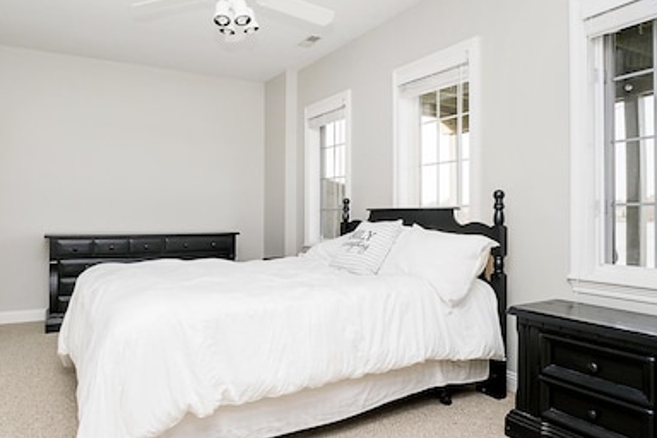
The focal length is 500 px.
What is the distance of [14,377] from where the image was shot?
10.2ft

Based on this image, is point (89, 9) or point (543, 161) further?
point (89, 9)

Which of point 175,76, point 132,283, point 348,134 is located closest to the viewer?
point 132,283

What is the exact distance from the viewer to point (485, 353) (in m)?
2.82

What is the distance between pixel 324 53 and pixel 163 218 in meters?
2.43

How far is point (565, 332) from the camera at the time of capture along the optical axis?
7.45 feet

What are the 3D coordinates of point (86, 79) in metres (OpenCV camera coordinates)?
(-2.48, -1.42, 4.96)

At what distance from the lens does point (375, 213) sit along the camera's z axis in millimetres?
4098

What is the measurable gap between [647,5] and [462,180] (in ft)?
4.79

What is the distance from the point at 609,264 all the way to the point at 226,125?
4.23 metres

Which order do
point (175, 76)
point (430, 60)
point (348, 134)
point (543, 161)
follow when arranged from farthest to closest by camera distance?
point (175, 76) > point (348, 134) > point (430, 60) > point (543, 161)

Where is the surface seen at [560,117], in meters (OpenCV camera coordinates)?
(1.26, -0.56, 2.84)

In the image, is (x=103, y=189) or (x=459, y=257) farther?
(x=103, y=189)

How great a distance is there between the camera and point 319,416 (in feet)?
7.76

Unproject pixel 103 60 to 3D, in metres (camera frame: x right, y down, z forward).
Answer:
(-2.33, -1.63, 5.03)

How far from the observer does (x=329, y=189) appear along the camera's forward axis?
16.8ft

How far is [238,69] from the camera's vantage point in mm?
5371

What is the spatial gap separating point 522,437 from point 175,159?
4341 mm

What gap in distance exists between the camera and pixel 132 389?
5.82 feet

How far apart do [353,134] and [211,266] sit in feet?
6.41

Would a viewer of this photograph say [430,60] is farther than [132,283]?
Yes

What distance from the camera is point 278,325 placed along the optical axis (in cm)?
217

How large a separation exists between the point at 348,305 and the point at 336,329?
0.45ft
